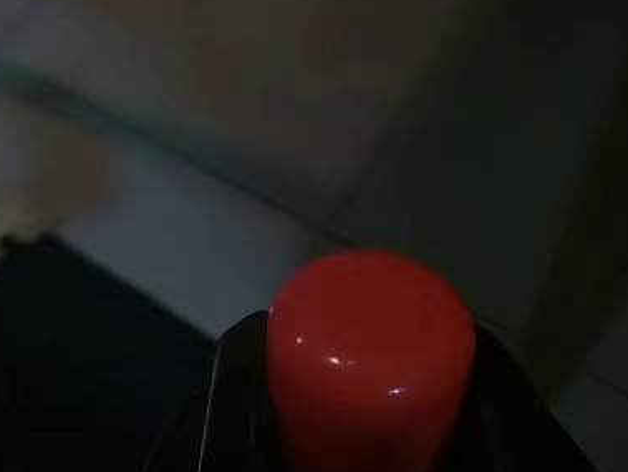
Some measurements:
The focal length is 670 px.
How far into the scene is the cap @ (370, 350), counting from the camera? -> ~7.0 centimetres
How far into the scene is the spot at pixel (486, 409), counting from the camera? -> ~7.6 centimetres
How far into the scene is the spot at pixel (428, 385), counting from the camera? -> ~7.0 centimetres
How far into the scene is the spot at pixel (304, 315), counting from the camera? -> ~7.5 centimetres
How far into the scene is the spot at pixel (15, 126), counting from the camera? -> ~84.2 centimetres
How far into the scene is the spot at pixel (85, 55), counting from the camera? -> ~87.4 centimetres
